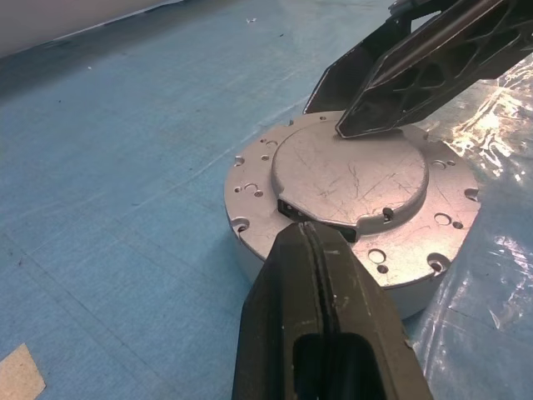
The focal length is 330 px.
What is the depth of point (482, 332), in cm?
11.7
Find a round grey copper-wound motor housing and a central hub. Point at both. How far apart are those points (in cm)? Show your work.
Round grey copper-wound motor housing: pixel (395, 189), depth ~ 10.9 cm
Central hub: pixel (363, 183), depth ~ 11.2 cm
Gap in the image plane ~ 1.0 cm
Depth gap = 11.2 - 10.9 = 0.3 cm
Total distance = sqrt(gap in the image plane**2 + depth gap**2) = sqrt(1.0**2 + 0.3**2) = 1.0 cm
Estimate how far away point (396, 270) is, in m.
0.096
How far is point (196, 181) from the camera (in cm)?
19.3
